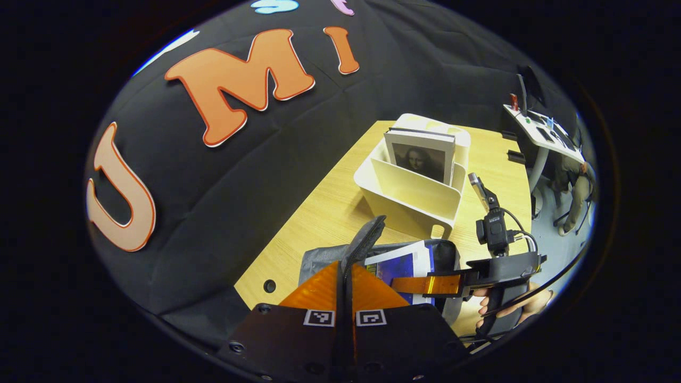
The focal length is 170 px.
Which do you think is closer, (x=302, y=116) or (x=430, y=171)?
(x=430, y=171)

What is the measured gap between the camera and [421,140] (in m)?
0.315

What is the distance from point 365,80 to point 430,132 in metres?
0.591

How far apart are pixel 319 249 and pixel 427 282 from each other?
0.366 meters

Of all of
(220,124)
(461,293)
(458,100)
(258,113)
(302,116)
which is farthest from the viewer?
(458,100)

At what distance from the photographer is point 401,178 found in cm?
40.3

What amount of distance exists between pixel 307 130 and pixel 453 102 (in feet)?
3.528

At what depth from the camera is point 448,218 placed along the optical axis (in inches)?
15.69

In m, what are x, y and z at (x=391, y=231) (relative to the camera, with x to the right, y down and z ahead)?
(0.149, 0.118, 0.470)

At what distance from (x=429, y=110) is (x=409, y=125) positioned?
0.840 metres

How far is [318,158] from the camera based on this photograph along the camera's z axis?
0.634 meters

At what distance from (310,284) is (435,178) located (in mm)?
390

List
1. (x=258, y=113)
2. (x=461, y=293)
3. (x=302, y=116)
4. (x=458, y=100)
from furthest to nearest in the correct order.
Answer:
1. (x=458, y=100)
2. (x=302, y=116)
3. (x=258, y=113)
4. (x=461, y=293)

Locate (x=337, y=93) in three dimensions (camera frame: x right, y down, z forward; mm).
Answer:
(-12, -449, 549)

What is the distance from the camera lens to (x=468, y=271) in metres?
0.113

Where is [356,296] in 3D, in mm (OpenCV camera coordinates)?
(9, 66, 82)

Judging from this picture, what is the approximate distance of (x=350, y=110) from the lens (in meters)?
0.659

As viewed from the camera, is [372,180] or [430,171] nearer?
[430,171]

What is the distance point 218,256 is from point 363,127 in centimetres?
90.0

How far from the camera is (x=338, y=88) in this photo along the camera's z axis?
54.0cm

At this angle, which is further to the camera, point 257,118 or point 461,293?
point 257,118

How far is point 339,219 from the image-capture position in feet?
1.819

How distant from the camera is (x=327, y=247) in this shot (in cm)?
48.0
